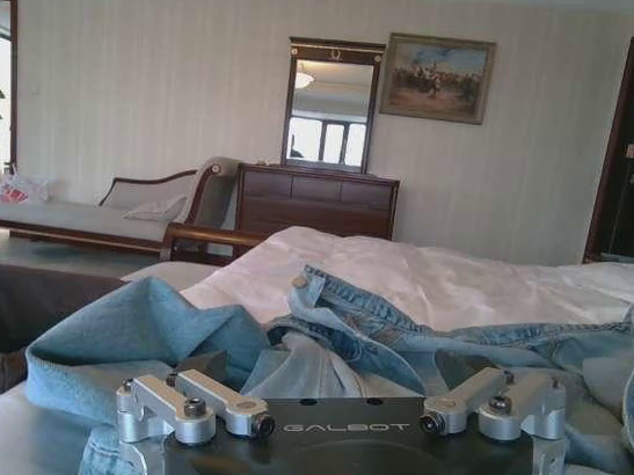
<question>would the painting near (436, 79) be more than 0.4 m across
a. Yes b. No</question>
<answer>a</answer>
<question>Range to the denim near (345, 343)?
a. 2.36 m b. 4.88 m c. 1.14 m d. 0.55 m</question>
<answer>d</answer>
